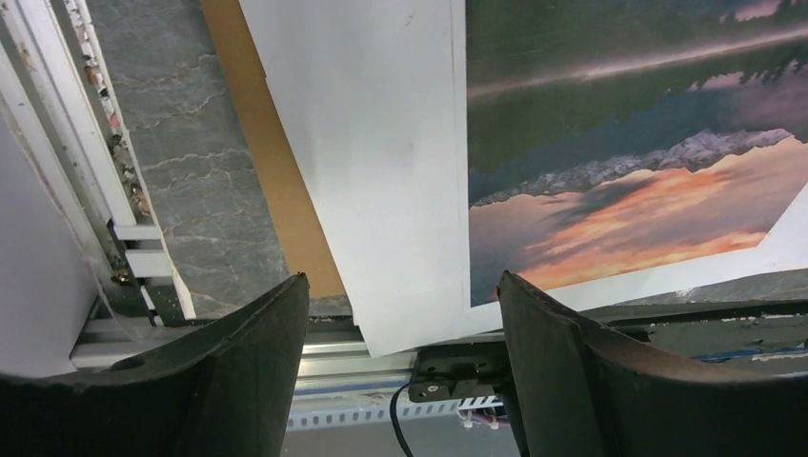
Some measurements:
Would at least one of these be false in the camera view: 'the metal rail at (124, 238) is right of the gripper', 'the gripper is left of the metal rail at (124, 238)'?
(A) no
(B) yes
=> (B)
If this photo were printed and then turned round through a full circle, which side would the metal rail at (124, 238) be on, right or left?
(A) right
(B) left
=> (B)
